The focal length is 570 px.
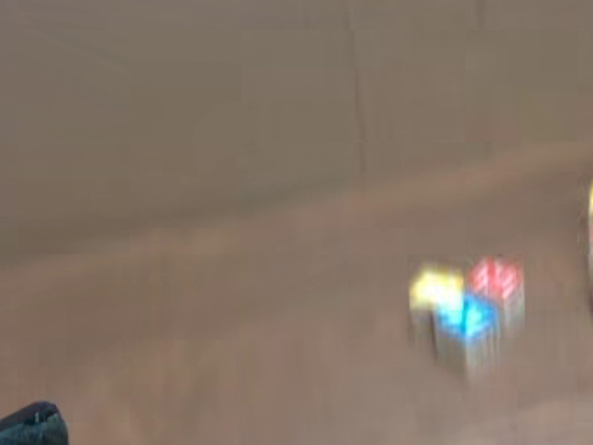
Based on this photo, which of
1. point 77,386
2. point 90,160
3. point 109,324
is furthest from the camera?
point 90,160

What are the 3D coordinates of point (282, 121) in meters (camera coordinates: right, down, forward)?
(-0.013, -0.106, 0.606)

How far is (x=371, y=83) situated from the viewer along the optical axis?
601mm

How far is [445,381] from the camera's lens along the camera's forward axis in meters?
0.336

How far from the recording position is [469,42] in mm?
598

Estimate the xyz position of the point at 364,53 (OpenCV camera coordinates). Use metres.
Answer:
(0.072, -0.175, 0.588)

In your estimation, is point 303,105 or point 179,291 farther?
point 303,105

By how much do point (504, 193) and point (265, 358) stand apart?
0.297 metres

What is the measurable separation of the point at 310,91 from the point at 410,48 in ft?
0.377

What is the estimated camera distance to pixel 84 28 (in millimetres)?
554

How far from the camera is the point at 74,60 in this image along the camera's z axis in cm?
56.4

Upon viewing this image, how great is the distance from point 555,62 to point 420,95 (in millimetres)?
163

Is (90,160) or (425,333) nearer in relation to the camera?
(425,333)

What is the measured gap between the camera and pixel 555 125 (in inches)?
25.50

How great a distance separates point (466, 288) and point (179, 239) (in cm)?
31.7

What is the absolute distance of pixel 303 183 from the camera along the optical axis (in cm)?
63.5

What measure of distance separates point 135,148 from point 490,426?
447 mm

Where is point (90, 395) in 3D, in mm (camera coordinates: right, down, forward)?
(-137, 116, 393)

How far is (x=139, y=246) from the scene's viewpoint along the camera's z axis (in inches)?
23.23

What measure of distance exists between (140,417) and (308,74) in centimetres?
37.2

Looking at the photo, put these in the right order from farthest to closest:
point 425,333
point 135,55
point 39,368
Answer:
point 135,55 > point 39,368 > point 425,333

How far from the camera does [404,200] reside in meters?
0.567

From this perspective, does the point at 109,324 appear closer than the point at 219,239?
Yes
